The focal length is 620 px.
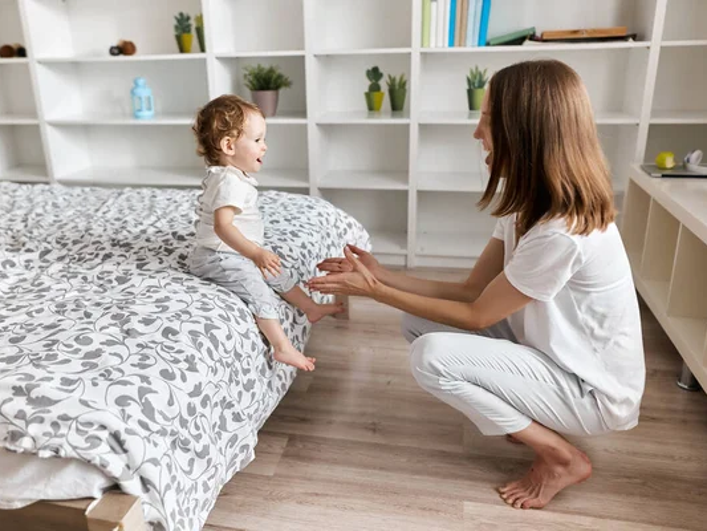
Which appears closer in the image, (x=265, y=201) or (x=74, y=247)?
(x=74, y=247)

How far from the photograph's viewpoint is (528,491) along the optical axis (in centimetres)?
154

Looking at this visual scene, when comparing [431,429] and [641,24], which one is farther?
[641,24]

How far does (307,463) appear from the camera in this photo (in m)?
1.69

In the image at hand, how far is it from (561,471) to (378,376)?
2.46 feet

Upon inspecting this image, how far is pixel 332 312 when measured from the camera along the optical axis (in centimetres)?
191

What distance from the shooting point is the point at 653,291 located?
238 centimetres

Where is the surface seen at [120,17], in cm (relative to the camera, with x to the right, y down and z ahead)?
(-125, -132, 333)

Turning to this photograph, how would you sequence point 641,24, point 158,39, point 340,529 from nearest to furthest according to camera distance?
point 340,529 → point 641,24 → point 158,39

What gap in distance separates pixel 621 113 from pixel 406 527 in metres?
2.30

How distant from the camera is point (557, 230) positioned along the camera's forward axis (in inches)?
52.3

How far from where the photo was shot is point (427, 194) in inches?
133

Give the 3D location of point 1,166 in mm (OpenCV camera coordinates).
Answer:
(-2036, -573, 3600)

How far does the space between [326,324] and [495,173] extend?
1.28 m

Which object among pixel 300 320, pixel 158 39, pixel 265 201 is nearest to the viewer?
pixel 300 320

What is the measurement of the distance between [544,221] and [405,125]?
2.01 meters

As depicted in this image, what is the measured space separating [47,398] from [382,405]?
3.71ft

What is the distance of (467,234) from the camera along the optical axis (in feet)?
11.1

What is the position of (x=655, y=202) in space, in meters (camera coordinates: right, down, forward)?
(1.16, -0.24, 2.41)

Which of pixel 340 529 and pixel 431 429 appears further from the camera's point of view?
pixel 431 429

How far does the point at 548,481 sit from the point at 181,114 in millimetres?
2693

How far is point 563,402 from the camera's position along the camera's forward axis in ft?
4.81

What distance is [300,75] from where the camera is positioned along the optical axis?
3279 millimetres
